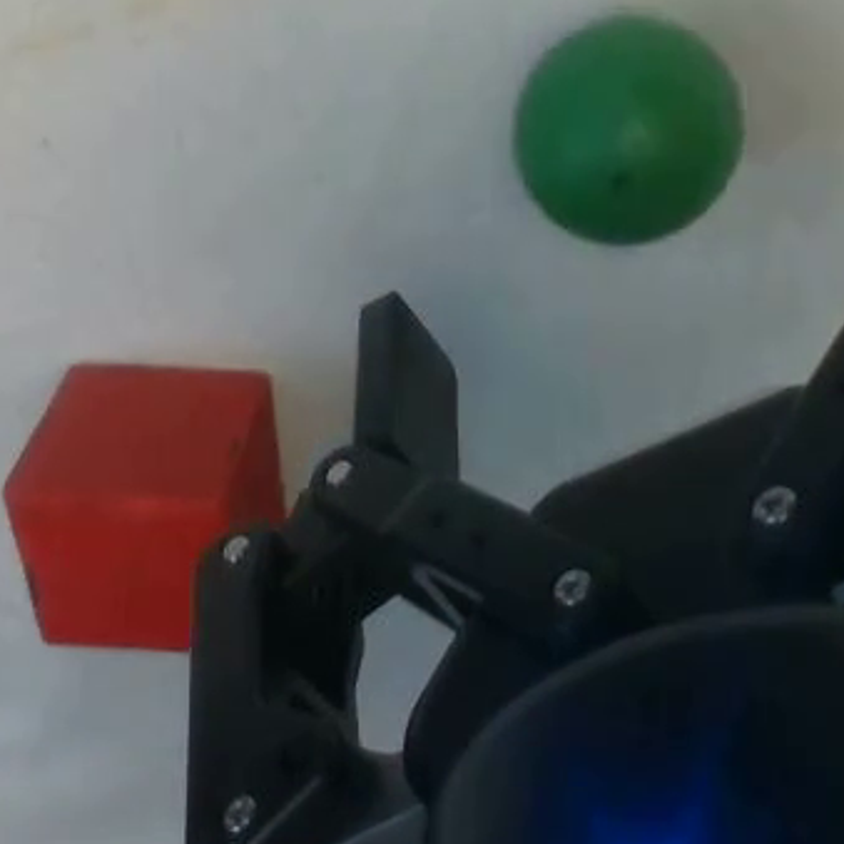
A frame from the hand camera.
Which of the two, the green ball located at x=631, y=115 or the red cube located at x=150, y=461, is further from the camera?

The red cube

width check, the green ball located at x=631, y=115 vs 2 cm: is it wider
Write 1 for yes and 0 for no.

1

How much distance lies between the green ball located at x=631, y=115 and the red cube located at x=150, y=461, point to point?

137 mm

